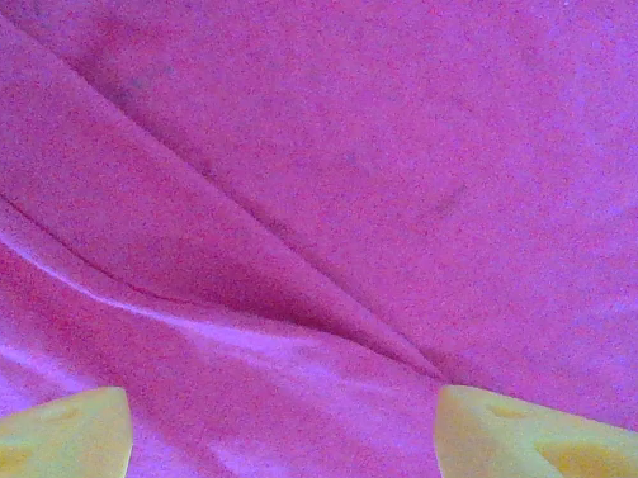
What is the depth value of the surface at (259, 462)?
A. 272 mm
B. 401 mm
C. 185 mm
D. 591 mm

C.

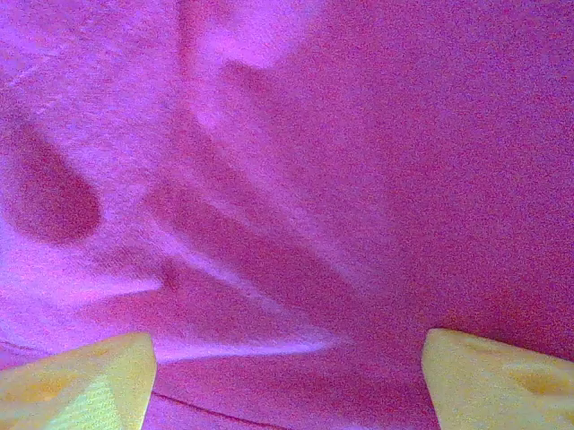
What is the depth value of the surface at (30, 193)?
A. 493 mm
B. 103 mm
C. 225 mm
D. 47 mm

B.

